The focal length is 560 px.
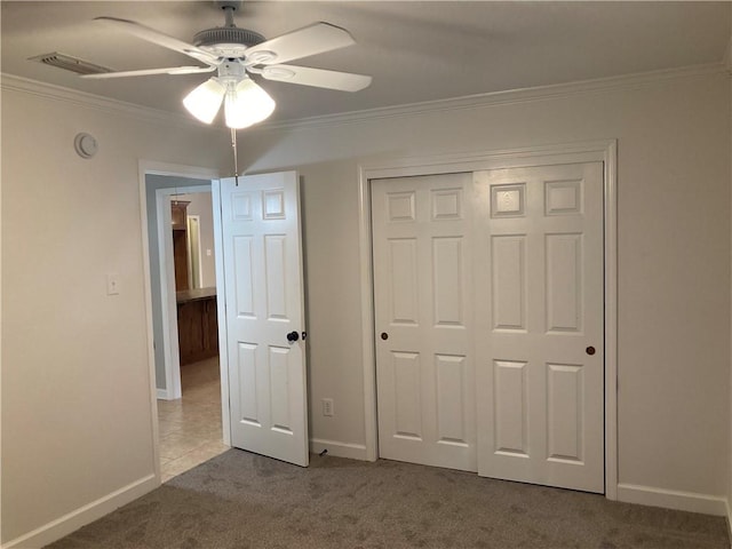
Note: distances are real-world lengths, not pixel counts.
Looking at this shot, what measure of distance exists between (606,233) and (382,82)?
1504 mm

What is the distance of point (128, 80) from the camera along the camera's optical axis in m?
2.85

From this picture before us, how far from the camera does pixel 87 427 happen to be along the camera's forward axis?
315 centimetres

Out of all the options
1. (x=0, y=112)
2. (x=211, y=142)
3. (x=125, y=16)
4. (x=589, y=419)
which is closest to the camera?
(x=125, y=16)

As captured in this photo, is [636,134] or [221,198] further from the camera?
[221,198]

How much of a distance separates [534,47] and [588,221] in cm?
113

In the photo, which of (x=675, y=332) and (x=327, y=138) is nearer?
(x=675, y=332)

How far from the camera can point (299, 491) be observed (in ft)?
11.4

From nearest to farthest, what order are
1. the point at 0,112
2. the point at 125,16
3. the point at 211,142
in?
the point at 125,16, the point at 0,112, the point at 211,142

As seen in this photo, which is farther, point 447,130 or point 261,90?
point 447,130

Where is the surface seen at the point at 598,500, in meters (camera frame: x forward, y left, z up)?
(3.24, -1.34, -1.30)

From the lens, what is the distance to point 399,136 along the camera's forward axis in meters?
3.67

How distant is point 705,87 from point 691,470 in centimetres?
205

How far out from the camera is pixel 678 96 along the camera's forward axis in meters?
2.98

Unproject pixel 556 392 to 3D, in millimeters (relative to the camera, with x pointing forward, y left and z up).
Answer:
(3387, -1146, -712)

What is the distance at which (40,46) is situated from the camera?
2.32m

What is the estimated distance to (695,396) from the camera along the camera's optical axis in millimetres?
3047

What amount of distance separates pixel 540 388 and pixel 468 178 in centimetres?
137

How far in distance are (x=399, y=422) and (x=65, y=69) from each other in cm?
285

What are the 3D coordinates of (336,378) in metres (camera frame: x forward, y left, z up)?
(3.99, 0.21, -0.73)

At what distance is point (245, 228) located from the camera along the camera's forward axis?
4004 millimetres

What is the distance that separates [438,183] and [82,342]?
7.59ft

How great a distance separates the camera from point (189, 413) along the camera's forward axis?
5.09 meters
